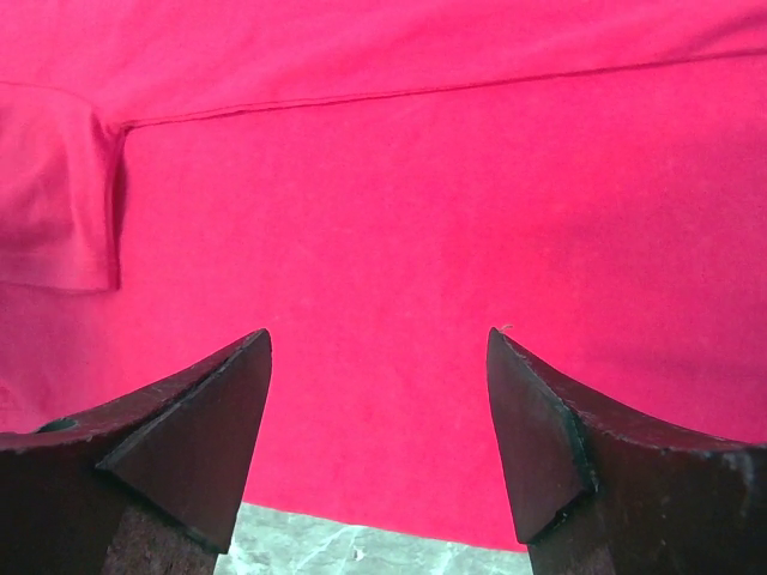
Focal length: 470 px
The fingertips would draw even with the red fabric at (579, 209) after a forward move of 10.0 cm.
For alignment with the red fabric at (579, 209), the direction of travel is right.
